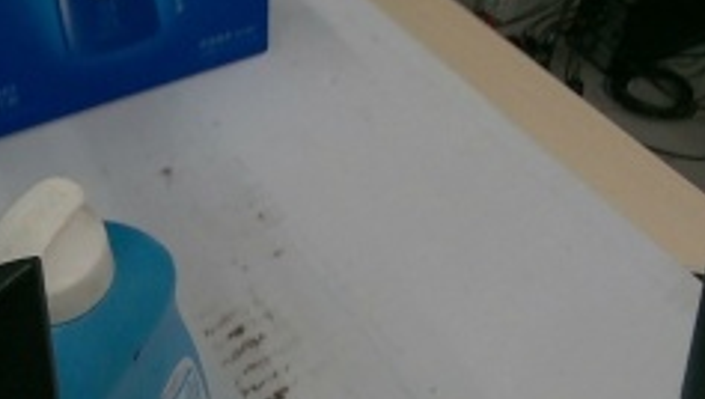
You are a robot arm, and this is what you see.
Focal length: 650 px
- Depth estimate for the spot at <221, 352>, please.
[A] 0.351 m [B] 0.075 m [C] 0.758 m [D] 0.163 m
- [A] 0.351 m
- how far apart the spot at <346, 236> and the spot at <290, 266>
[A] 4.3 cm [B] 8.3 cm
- [A] 4.3 cm
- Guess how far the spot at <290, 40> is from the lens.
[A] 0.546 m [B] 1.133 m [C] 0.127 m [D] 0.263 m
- [A] 0.546 m
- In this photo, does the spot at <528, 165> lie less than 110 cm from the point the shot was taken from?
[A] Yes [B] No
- [A] Yes
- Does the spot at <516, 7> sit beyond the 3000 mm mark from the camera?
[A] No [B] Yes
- [A] No
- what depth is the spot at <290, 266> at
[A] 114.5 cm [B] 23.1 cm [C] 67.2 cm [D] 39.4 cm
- [D] 39.4 cm
